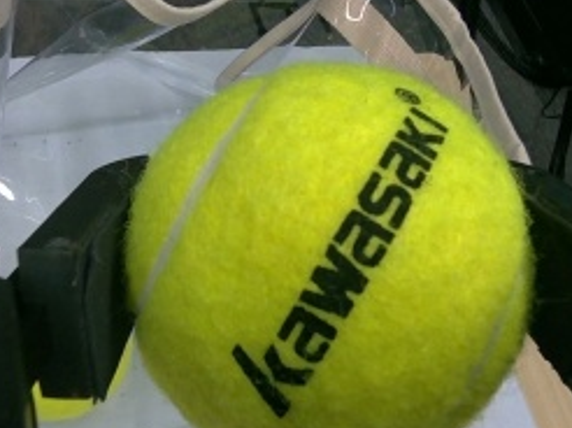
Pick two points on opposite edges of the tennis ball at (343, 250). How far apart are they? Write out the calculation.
Physical size: about 5.8 cm
Opposite edges: (126, 248), (528, 253)
Size in the image = sqrt((528 - 126)^2 + (253 - 248)^2) = 402 px
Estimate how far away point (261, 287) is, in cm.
6.5
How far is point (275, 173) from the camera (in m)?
0.066
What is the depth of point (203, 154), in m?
0.072
